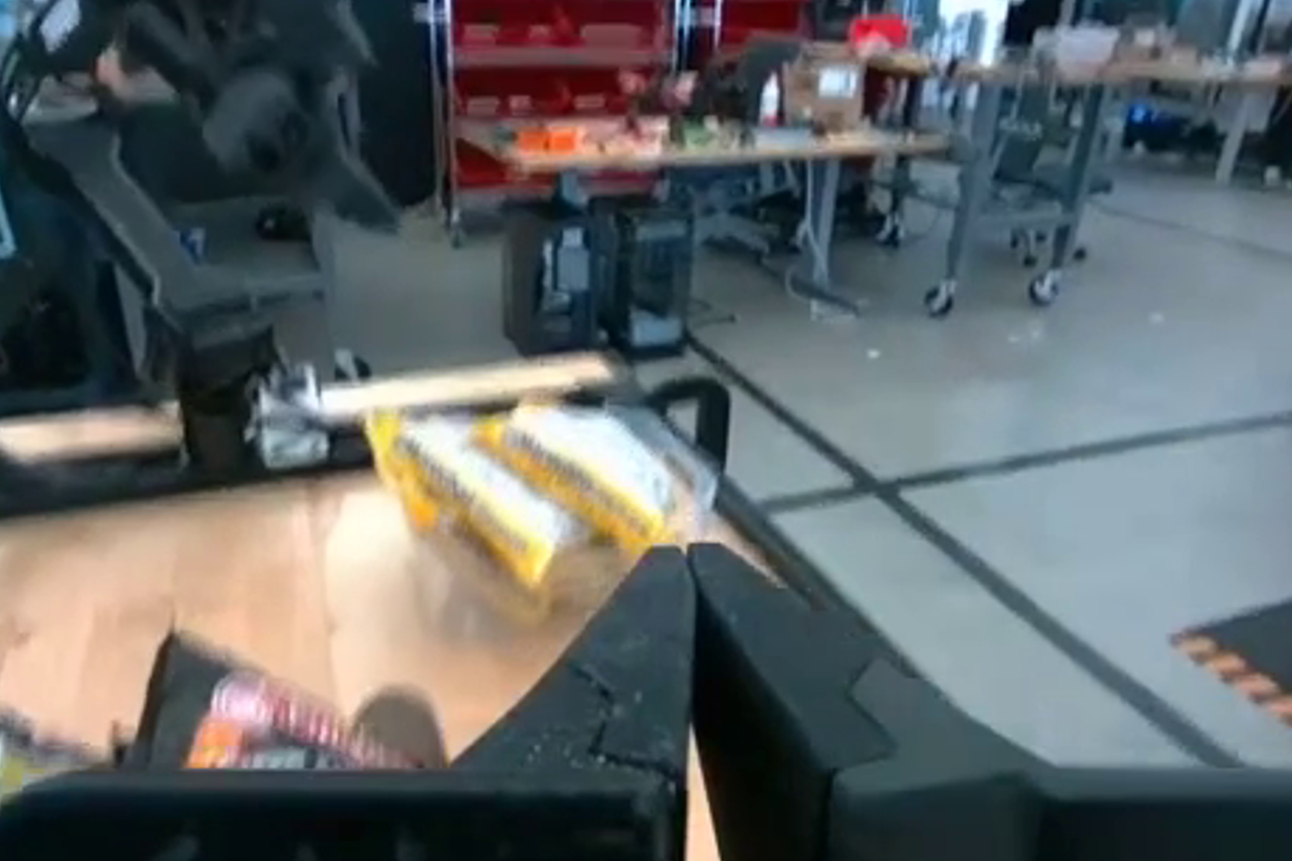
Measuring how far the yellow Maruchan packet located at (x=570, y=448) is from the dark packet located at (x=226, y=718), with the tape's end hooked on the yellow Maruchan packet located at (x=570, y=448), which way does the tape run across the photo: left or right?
Left.
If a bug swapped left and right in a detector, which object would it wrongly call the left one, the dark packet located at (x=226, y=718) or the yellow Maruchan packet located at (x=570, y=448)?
The yellow Maruchan packet.
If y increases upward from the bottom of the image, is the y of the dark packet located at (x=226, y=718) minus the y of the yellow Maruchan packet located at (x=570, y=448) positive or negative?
Negative.
